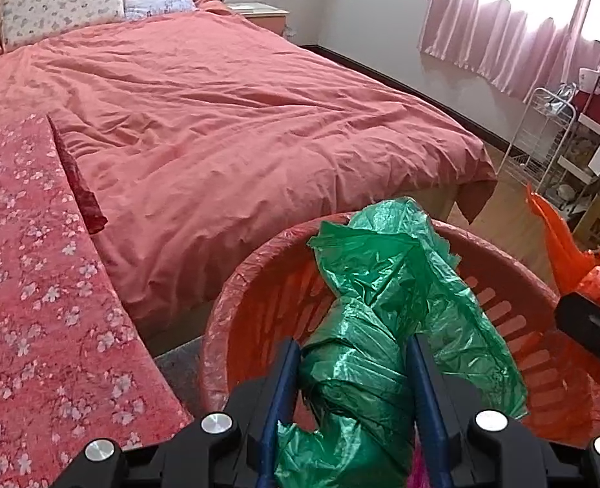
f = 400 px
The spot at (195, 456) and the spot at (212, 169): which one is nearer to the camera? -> the spot at (195, 456)
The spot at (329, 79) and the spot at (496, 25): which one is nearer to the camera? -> the spot at (329, 79)
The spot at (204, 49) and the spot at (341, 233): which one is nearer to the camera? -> the spot at (341, 233)
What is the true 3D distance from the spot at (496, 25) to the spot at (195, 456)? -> 251.7 cm
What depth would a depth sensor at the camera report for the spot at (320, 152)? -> 83.3 cm
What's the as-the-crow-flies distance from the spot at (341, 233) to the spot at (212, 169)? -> 63.7 cm
